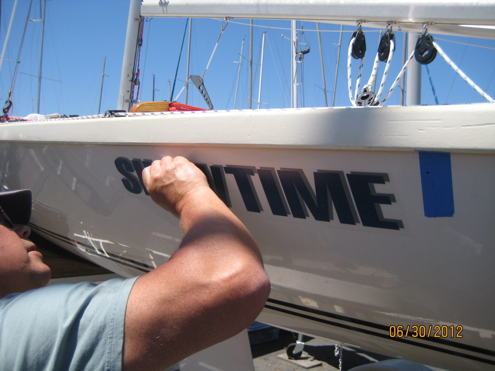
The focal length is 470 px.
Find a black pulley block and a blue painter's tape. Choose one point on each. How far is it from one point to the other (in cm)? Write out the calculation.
Black pulley block: pixel (425, 49), depth ≈ 98.1 cm
Blue painter's tape: pixel (436, 183), depth ≈ 71.4 cm
Offset across the image ≈ 29.4 cm
Depth offset = 98.1 − 71.4 = 26.7 cm
Total distance = √(offset across the image² + depth offset²) = √(29.4² + 26.7²) = 39.7 cm
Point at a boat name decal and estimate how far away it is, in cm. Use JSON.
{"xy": [291, 190], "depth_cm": 81.1}
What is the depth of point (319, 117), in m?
0.759
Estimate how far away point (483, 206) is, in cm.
69.3
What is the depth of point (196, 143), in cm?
85.4
